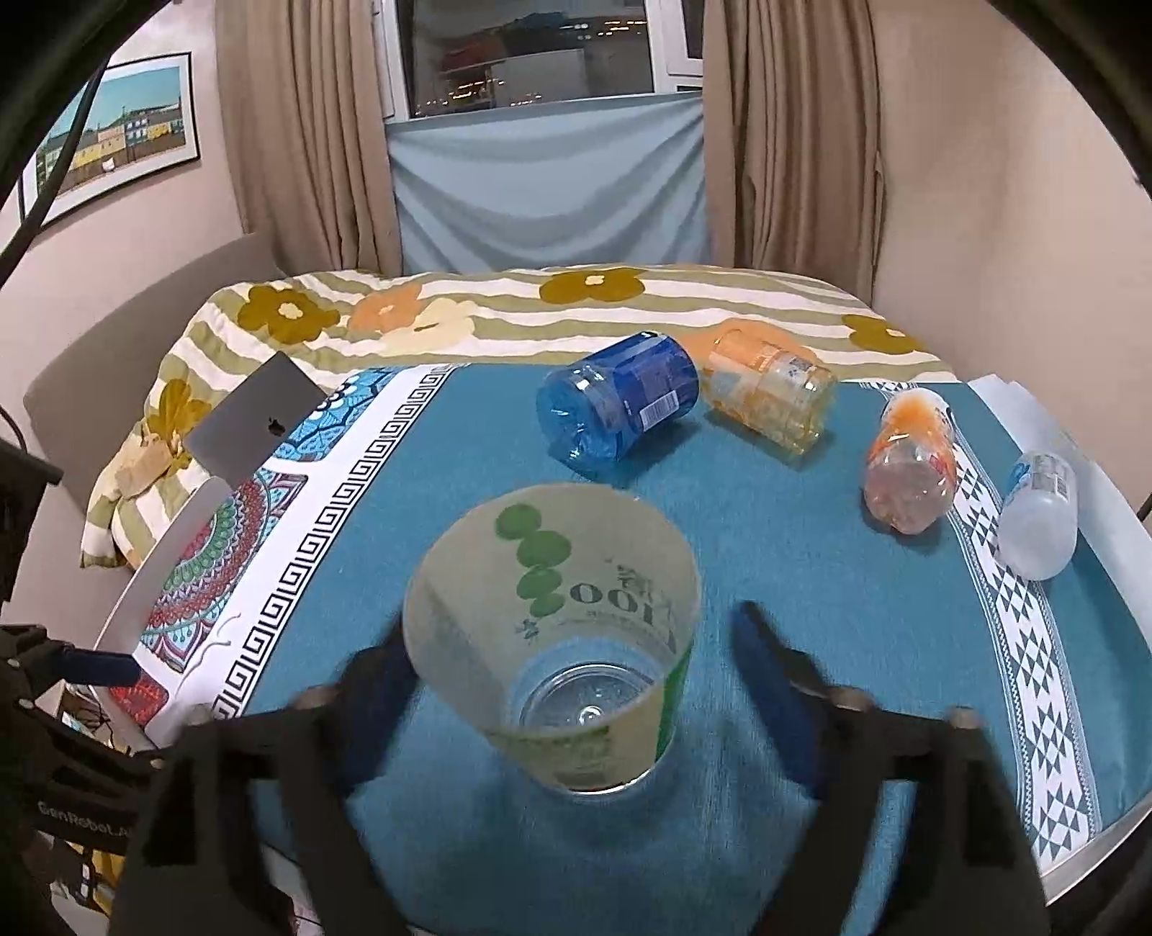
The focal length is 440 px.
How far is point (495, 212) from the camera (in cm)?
129.0
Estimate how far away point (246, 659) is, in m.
0.184
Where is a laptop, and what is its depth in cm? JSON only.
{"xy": [237, 437], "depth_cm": 52.4}
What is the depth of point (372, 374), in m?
0.414
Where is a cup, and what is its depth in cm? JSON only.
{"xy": [554, 609], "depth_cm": 13.1}
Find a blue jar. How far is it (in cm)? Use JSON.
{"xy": [597, 404], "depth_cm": 23.2}
